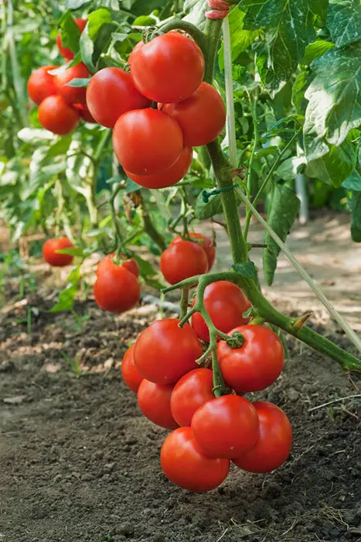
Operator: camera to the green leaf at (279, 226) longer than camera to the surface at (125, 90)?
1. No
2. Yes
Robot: 2
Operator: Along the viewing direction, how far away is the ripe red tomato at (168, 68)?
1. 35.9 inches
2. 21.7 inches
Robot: 1
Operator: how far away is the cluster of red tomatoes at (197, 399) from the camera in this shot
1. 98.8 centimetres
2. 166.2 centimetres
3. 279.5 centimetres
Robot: 1
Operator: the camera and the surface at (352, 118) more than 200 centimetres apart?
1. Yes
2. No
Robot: 2
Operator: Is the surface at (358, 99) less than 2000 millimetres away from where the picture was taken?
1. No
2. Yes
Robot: 2
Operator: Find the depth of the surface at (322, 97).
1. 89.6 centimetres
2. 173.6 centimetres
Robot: 1
